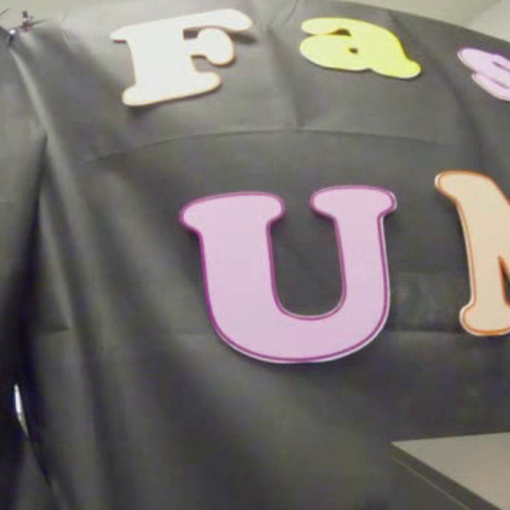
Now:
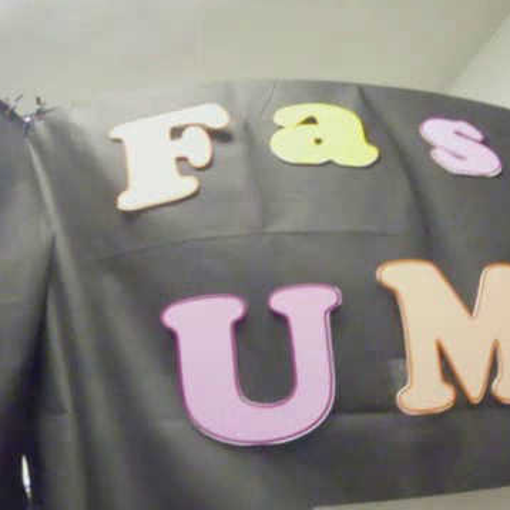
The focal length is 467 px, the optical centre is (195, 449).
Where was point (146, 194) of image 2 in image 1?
[157, 90]
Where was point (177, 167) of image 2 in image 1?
[194, 64]
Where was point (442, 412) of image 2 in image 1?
[504, 335]
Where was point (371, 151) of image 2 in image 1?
[412, 66]
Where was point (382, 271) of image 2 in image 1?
[440, 179]
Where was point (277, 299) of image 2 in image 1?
[321, 199]
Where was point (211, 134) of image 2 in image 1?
[232, 36]
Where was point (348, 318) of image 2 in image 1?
[403, 226]
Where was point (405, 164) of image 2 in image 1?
[449, 82]
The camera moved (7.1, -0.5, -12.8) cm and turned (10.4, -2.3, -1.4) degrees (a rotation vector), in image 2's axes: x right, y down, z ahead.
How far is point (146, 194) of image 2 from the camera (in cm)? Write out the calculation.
In image 1: (157, 90)
Lens distortion: too large to triangulate
Depth ~ 78.1 cm
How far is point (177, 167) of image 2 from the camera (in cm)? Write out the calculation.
In image 1: (194, 64)
Lens distortion: too large to triangulate
Depth ~ 76.7 cm
